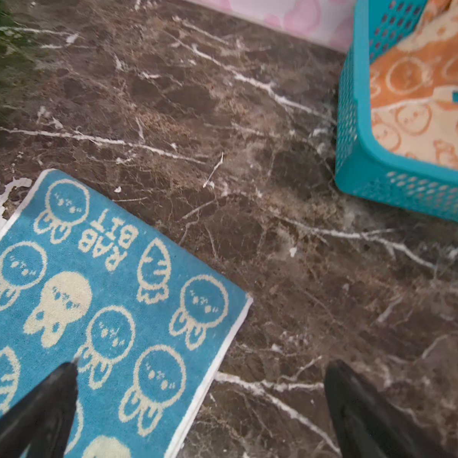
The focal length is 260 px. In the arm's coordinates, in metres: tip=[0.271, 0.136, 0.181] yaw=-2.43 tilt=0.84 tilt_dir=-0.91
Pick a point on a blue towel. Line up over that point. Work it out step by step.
Blue towel: at (81, 285)
Going straight down, the gripper lands at: (188, 351)
Gap right in the picture ≈ -0.112 m
Gap up in the picture ≈ 0.060 m
Picture right, in the arm's axes = (cos(yaw), sin(yaw)) = (cos(-2.43), sin(-2.43)) = (-0.757, -0.653)
Picture up, in the arm's axes = (-sin(yaw), cos(yaw)) = (0.653, -0.757)
Move = gap right · picture right + gap up · picture up = -0.112 · (-0.757, -0.653) + 0.060 · (0.653, -0.757) = (0.124, 0.028) m
New position = tip + move = (0.271, 0.136) + (0.124, 0.028) = (0.395, 0.164) m
Length of the move = √(0.124² + 0.028²) = 0.127 m
Lined up to begin with (within 0.02 m)? 0.127 ≥ 0.02, so no
